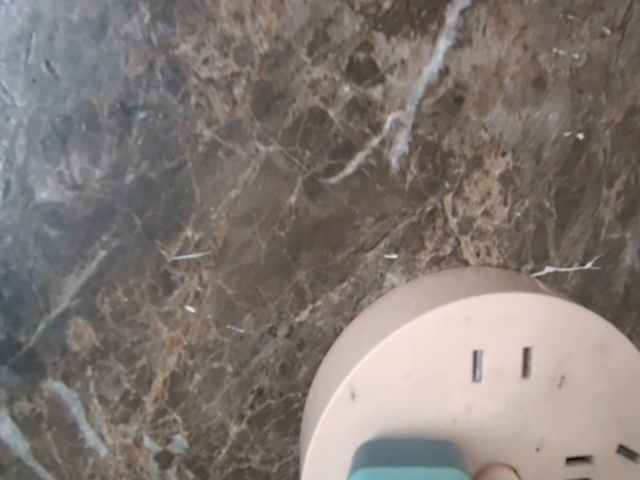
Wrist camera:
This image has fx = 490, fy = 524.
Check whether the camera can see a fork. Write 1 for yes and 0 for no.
0
Give me the direct distance from point x=266, y=330 to point x=100, y=4. Answer in millimeters. Number only.
82
How far away from the viewer does point x=556, y=346 sit, in millimeters? Number only.
106
